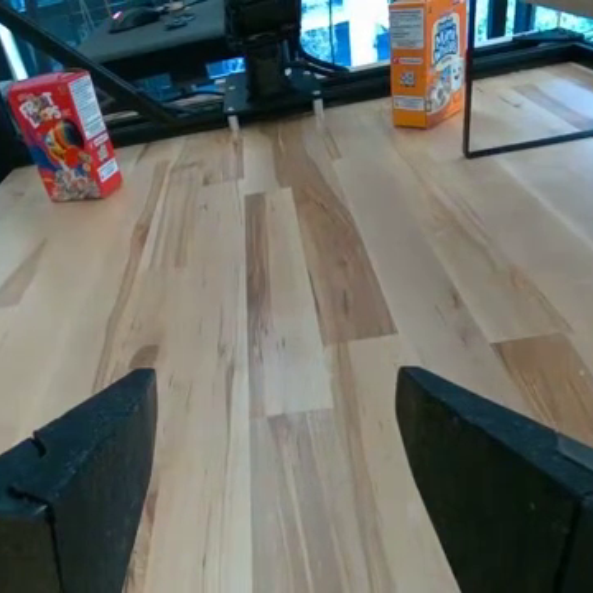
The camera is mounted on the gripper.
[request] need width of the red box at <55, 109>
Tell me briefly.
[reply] The red box at <55, 109> is approximately 8.5 cm in width.
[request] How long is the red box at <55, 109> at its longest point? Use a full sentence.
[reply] Based on the photo, the length of the red box at <55, 109> is estimated at 12.6 cm.
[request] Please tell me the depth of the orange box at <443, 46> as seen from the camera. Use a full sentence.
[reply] The z-distance from the camera to the orange box at <443, 46> is 52.5 cm.
